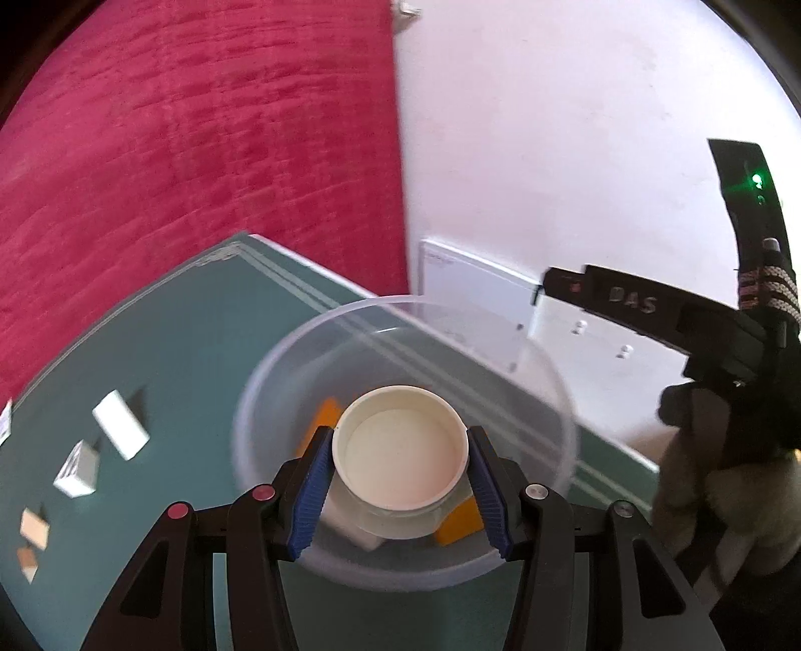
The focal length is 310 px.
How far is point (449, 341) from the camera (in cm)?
28.1
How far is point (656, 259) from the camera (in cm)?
47.7
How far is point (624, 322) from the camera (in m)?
0.090
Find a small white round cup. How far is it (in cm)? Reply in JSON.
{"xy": [399, 441], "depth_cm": 11.4}
